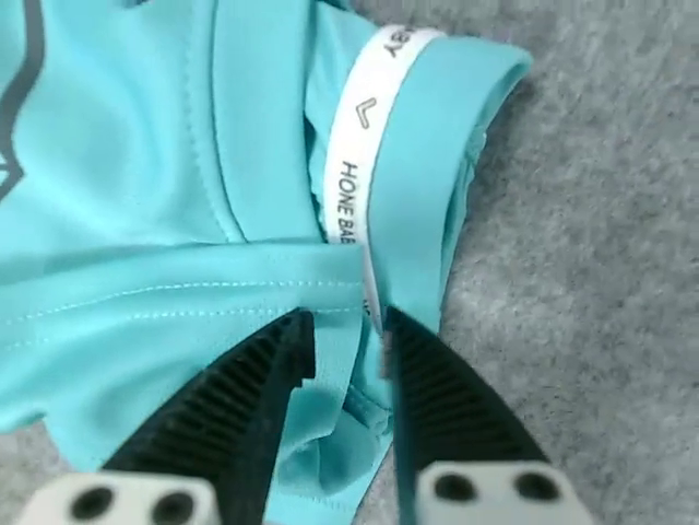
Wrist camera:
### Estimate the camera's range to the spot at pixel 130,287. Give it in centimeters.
approximately 14.4 centimeters

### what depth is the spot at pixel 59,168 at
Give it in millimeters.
approximately 132 millimeters

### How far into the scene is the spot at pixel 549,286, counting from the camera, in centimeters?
approximately 15.0 centimeters

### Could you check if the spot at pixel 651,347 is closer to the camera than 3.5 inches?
no

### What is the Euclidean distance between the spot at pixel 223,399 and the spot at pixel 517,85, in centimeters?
approximately 10.5 centimeters

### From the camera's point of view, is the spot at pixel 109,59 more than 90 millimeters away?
yes

